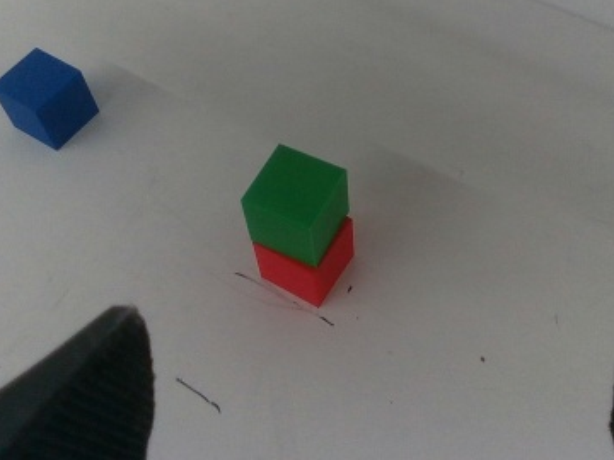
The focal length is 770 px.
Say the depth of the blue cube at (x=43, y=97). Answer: 23.5 inches.
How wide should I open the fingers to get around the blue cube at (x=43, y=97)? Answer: 2.8 inches.
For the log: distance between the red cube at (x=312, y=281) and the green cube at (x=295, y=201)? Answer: 2.8 inches.
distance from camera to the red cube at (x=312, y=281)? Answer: 20.2 inches.
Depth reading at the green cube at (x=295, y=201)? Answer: 18.5 inches.
